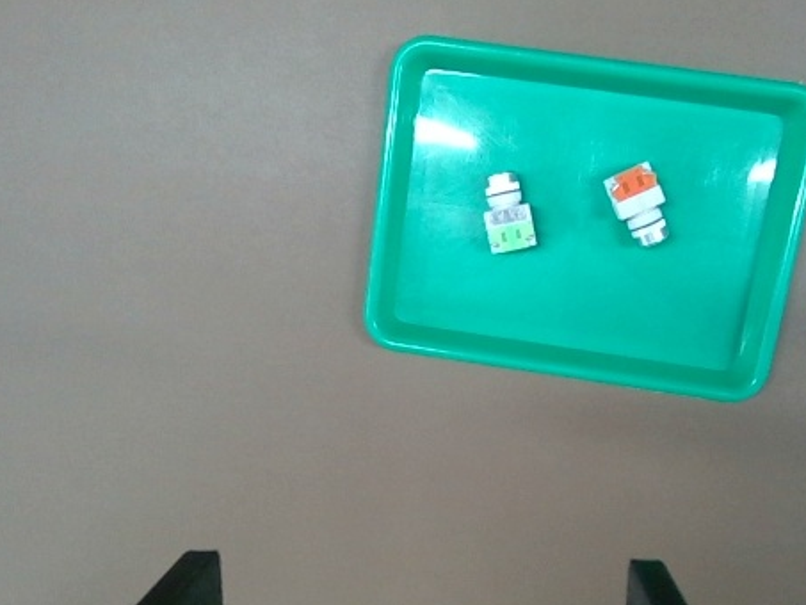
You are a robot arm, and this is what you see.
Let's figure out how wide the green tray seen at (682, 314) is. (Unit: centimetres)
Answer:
Roughly 33.5 centimetres.
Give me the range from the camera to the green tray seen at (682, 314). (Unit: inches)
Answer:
Roughly 23.0 inches.
